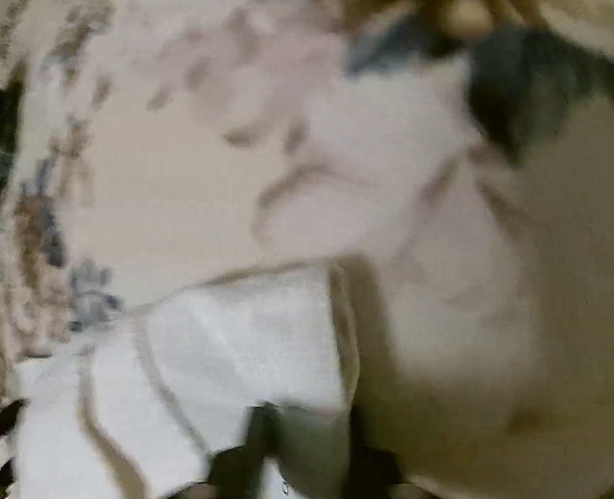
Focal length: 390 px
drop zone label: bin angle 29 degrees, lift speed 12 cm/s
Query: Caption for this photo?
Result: A dark gripper at a folded white cloth with stripes, over floral fabric.
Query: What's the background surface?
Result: It is a pale fabric-like surface with a large floral print.
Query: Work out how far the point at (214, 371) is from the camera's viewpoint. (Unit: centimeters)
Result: Close to 12.6 cm.
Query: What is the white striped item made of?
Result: Fabric
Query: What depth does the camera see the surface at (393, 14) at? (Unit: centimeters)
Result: Depth: 12.2 cm.
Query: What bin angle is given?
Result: The bin angle is 29 degrees.
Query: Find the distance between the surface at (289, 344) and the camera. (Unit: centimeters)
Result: The surface at (289, 344) sits about 11.0 cm away.
